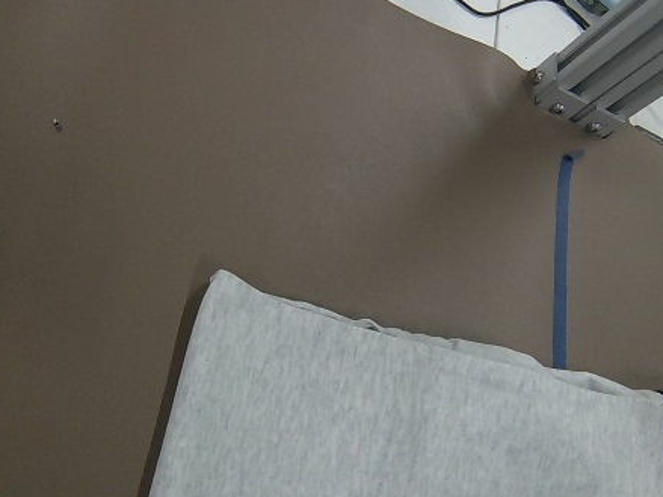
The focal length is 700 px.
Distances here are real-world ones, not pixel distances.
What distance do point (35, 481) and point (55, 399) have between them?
0.03 m

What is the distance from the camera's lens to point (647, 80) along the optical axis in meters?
0.45

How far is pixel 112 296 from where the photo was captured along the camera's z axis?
318 mm

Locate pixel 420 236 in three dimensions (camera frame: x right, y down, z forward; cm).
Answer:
(5.1, -0.7, 40.6)

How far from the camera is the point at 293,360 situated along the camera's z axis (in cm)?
34.1

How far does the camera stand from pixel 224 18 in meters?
0.40

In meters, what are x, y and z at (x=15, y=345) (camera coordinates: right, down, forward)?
(-0.132, 0.040, 0.292)

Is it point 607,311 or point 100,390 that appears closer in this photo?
point 100,390

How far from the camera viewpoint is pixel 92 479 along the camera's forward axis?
0.29 metres

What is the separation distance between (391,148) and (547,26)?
388 millimetres

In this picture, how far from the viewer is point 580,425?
40.8 cm

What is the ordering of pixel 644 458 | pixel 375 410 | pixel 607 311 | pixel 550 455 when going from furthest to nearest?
pixel 607 311 > pixel 644 458 > pixel 550 455 > pixel 375 410

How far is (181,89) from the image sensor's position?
1.228 ft

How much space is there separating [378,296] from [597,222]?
0.637ft

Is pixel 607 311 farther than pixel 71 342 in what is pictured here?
Yes

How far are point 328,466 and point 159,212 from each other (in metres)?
0.15

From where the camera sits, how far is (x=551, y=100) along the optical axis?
0.48 m

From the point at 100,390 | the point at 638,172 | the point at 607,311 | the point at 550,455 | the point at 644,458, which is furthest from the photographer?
the point at 638,172

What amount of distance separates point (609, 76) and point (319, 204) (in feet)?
0.71

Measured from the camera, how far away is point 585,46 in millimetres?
461

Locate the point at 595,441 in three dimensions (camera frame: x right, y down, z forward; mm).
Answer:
(152, 112, 408)

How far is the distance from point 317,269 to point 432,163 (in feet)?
0.38

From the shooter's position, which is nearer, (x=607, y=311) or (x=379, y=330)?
(x=379, y=330)
